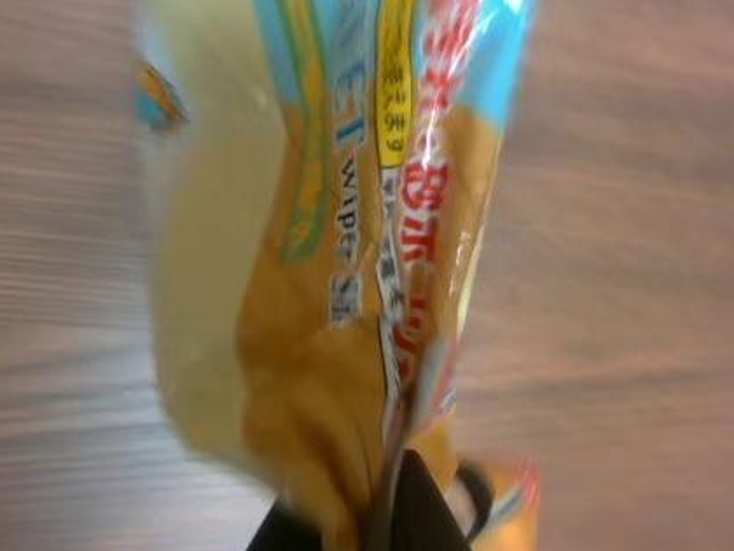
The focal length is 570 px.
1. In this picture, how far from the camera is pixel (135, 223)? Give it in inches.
Approximately 8in.
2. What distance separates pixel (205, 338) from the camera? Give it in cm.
Around 22cm.
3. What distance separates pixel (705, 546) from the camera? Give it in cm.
Pixel (705, 546) sits about 31cm away.
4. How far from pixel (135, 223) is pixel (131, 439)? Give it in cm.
Around 10cm.
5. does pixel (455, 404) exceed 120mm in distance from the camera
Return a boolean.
true
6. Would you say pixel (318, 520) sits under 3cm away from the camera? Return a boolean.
false
